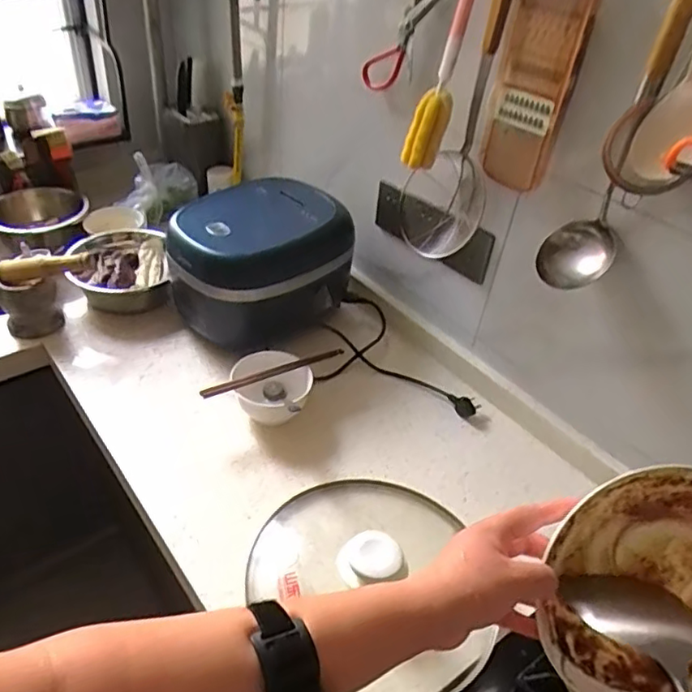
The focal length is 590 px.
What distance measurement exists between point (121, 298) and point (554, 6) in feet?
2.620

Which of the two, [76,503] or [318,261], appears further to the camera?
[76,503]

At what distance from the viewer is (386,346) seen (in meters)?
1.122

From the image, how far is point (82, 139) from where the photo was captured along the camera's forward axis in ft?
4.247

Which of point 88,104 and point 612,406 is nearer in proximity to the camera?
point 612,406

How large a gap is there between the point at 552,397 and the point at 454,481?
20.2 centimetres

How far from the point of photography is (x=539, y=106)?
30.42 inches

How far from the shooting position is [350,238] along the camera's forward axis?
40.41 inches

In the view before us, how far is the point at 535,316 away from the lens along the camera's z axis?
2.971ft

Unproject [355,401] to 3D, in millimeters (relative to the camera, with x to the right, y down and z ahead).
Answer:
(15, 96, 1013)

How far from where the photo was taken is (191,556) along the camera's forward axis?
0.743 meters

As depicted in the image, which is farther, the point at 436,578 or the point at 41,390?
the point at 41,390

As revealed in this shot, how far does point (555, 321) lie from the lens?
885mm

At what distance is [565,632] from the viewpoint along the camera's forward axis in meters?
0.481

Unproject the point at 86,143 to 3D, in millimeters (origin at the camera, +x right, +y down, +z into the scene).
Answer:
(-593, -459, 1331)

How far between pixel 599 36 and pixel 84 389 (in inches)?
34.46

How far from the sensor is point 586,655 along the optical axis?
485mm

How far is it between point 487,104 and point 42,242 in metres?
0.890

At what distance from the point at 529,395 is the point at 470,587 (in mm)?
605

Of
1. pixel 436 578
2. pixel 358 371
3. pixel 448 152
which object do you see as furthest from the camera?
pixel 358 371

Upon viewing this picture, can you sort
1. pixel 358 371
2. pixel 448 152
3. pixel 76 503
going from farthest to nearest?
pixel 76 503 → pixel 358 371 → pixel 448 152

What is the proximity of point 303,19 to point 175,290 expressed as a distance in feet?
3.421

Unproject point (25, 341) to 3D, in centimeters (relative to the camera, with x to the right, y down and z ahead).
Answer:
(-58.5, -0.7, 103.4)
